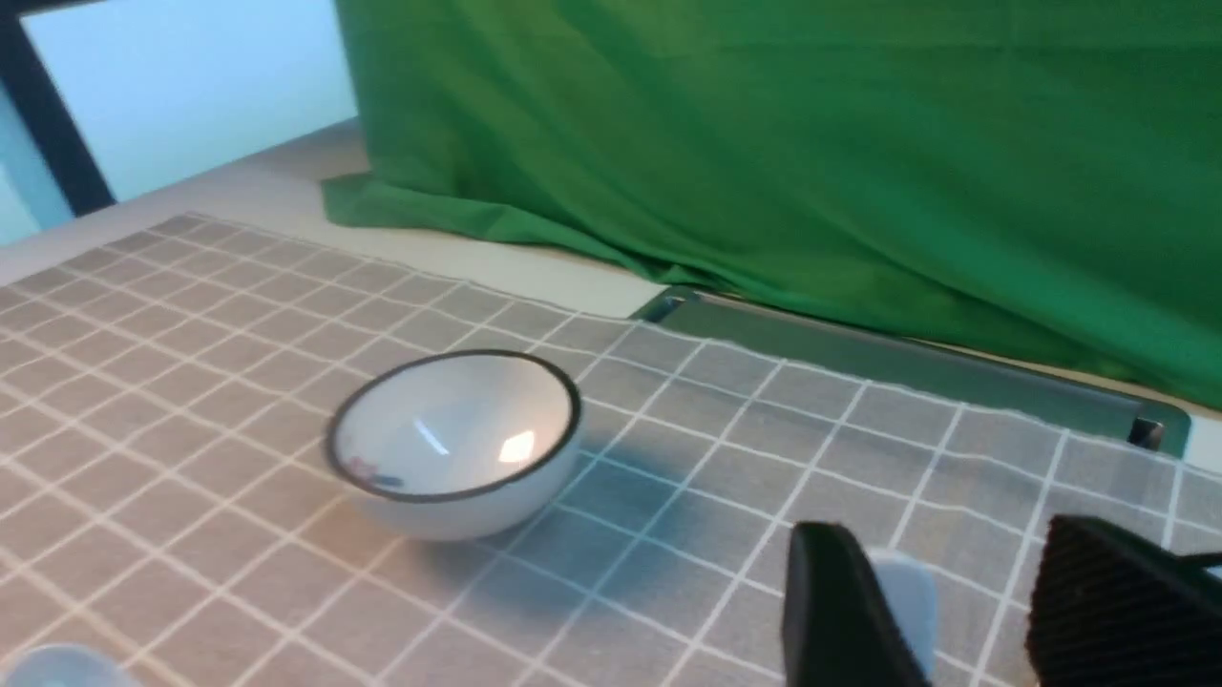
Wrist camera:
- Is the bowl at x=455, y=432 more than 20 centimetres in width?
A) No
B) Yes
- A
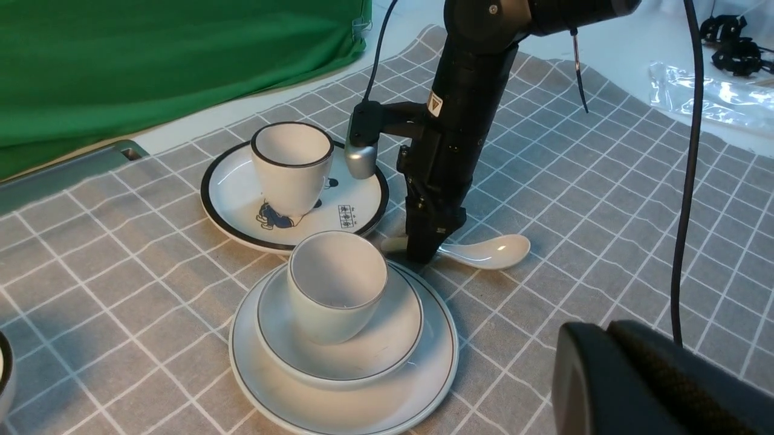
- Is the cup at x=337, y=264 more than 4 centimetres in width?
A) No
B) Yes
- B
